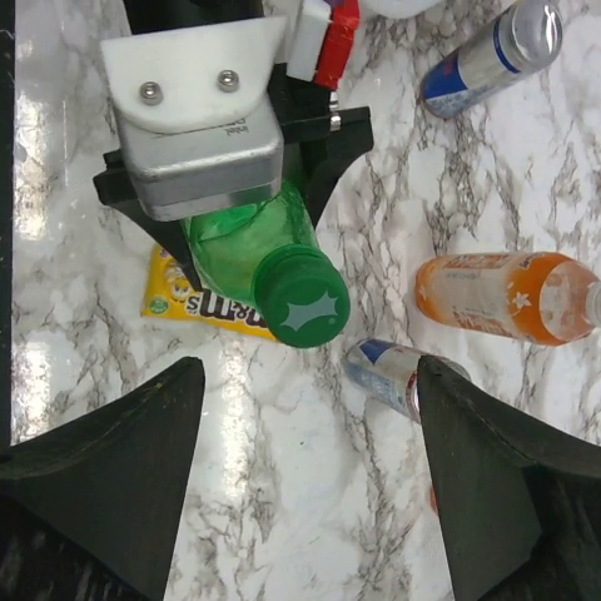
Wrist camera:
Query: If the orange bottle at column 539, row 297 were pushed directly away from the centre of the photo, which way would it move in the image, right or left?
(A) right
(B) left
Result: A
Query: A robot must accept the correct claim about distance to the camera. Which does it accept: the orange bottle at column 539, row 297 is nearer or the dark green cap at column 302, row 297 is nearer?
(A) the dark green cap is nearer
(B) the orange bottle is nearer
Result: A
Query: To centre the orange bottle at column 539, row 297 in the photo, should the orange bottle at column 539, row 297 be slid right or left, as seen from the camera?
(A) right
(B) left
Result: B
